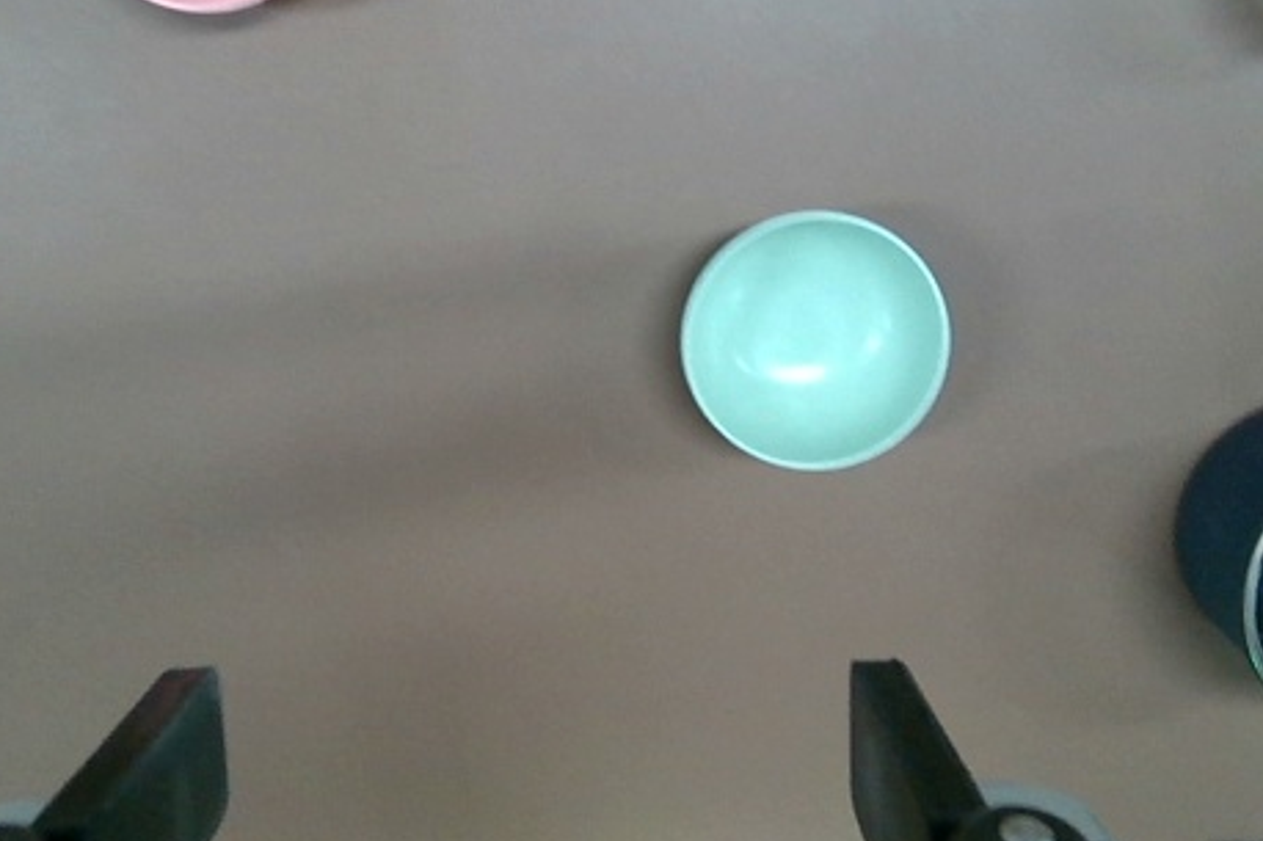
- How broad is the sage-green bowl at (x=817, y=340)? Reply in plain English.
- Somewhere near 5.6 in.
